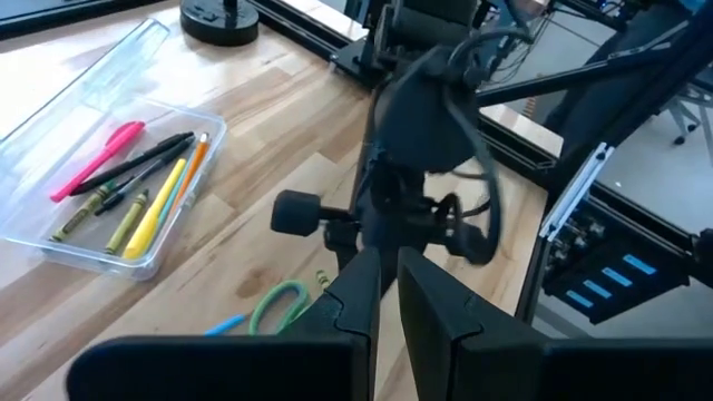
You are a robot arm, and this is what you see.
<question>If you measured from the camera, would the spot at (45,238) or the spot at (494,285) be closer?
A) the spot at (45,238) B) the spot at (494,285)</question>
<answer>A</answer>
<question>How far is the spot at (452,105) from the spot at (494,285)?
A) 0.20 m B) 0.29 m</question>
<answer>B</answer>
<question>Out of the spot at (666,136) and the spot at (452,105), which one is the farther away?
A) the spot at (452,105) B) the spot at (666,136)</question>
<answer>B</answer>
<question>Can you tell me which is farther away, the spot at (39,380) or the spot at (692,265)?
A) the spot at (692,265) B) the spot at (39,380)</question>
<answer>A</answer>
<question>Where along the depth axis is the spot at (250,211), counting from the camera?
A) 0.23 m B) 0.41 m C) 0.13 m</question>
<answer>B</answer>
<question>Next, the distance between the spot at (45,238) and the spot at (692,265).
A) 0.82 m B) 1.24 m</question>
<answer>A</answer>
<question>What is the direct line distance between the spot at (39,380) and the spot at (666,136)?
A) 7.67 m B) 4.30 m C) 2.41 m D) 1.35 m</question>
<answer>B</answer>
